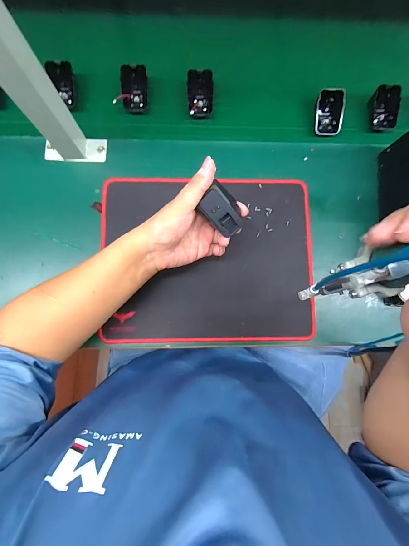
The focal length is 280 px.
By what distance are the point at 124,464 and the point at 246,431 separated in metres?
0.132

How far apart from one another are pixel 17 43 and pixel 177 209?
0.226 m

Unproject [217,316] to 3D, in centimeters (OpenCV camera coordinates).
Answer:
(2.2, 7.0, 45.2)

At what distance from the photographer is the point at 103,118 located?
517mm

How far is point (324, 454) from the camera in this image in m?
0.311

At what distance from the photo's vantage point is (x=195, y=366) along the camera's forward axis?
1.416ft

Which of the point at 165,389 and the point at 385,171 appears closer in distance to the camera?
the point at 165,389

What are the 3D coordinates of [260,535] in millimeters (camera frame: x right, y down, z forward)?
(38, 175, 187)

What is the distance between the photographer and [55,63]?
45.0cm

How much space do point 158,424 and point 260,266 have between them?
0.915 ft

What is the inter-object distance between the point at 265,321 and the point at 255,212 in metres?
0.180

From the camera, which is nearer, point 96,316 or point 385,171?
point 96,316

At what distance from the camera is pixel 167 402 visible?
1.023 feet

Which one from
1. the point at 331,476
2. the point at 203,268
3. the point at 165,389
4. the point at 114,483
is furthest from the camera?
the point at 203,268

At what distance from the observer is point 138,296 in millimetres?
444

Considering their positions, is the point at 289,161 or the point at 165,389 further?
the point at 289,161

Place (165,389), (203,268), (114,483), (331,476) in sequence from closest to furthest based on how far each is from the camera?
1. (114,483)
2. (331,476)
3. (165,389)
4. (203,268)

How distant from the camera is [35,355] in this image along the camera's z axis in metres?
0.332

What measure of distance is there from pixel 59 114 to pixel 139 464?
41.6 cm

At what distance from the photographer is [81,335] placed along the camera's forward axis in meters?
0.363

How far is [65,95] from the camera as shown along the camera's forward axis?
47.0 cm

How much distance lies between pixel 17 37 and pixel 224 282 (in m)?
0.375

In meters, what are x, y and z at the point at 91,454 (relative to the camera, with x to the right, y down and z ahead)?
(-0.093, 0.149, 0.231)
